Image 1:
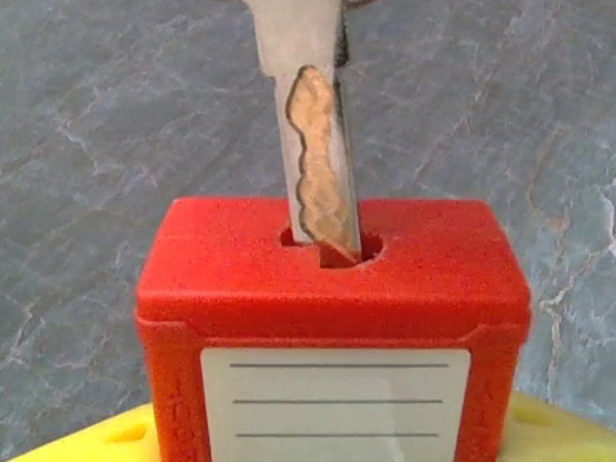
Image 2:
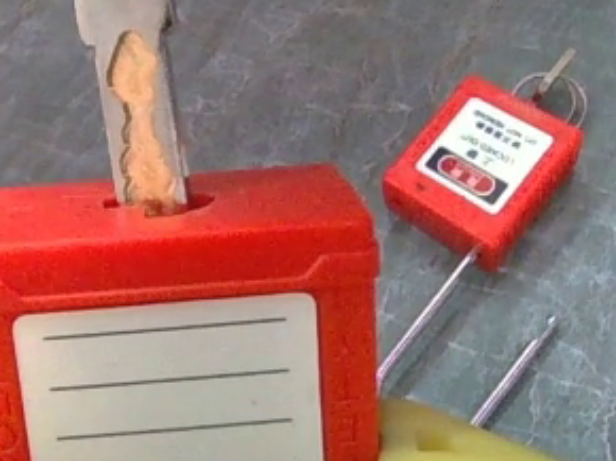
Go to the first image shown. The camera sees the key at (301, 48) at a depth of 66 mm.
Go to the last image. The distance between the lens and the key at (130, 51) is 75 mm.
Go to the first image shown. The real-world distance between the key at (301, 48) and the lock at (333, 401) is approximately 37 mm.
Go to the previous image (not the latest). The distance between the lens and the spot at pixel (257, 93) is 359 mm.
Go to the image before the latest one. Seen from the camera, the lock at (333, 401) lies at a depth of 65 mm.
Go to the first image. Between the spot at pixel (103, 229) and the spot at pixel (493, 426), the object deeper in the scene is the spot at pixel (103, 229).
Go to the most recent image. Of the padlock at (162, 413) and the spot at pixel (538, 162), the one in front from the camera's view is the padlock at (162, 413).
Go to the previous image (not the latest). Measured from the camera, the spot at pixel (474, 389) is 64 mm away.
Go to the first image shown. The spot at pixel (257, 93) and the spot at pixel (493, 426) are 313 mm apart.
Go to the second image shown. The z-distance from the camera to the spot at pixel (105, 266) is 68 mm.
